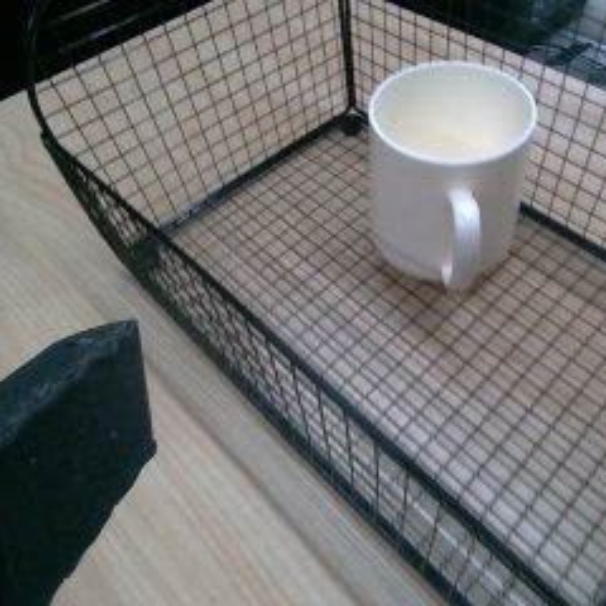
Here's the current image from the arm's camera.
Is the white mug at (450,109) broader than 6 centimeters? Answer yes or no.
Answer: yes
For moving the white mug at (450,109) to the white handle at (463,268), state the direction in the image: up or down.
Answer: down
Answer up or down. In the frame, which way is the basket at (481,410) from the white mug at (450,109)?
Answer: down
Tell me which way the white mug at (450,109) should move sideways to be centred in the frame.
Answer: left
